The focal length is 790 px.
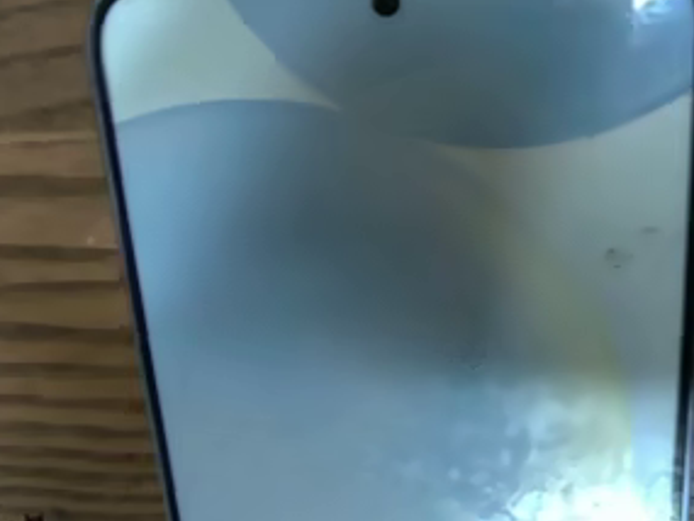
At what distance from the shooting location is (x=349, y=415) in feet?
0.355

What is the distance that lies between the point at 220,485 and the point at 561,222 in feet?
0.201

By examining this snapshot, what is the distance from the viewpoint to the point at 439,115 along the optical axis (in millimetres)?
96

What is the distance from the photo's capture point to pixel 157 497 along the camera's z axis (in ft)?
0.424

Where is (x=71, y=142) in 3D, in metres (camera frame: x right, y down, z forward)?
(-0.038, -0.016, 0.116)

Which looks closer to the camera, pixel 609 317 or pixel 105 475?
pixel 609 317

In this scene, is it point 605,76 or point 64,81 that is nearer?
point 605,76

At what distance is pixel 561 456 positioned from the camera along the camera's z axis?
0.346 ft

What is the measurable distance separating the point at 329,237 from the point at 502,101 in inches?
1.08

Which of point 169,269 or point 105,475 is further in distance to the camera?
point 105,475

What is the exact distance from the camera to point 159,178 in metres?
0.106

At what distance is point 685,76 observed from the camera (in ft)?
0.298

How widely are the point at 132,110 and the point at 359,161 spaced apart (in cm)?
3.0

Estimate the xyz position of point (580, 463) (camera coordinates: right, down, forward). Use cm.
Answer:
(3.2, 2.8, 10.5)

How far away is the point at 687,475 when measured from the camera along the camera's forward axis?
4.10 inches

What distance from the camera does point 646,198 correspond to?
0.313ft

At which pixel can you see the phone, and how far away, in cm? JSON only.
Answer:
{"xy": [410, 332], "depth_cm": 10.4}

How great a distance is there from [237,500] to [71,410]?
3.1 centimetres
